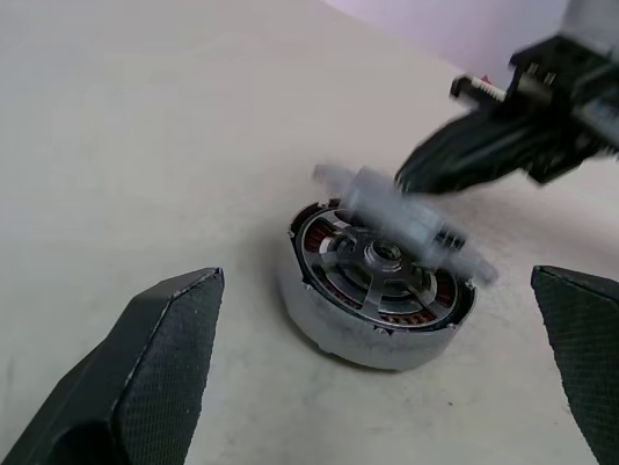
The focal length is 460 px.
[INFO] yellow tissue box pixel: no yellow tissue box visible
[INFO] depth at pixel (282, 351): 0.20m
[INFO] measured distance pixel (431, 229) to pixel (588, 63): 0.10m
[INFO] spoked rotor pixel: (384, 267)
